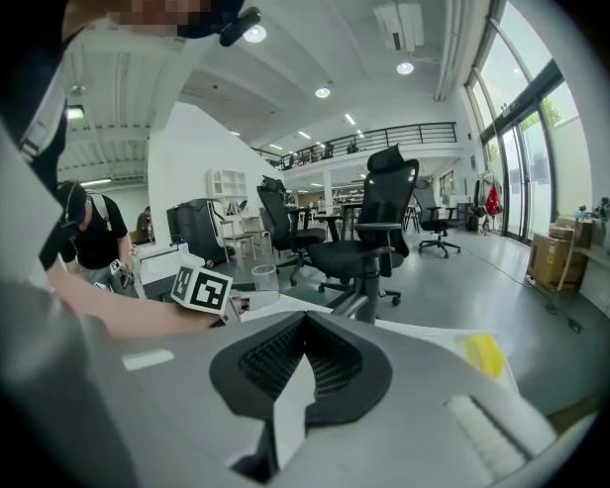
Depth estimate for pixel (318, 134), please. Use metres. Leave out the unit. 5.29
Please tell me the depth of pixel (265, 204) as seen from the camera. Use metres. Leave out the unit. 1.37
Report the depth value at pixel (191, 148). Use metres. Leave out the unit. 2.36
Pixel (287, 271) is how far from pixel (191, 148) in metres? Leave out the unit. 3.25
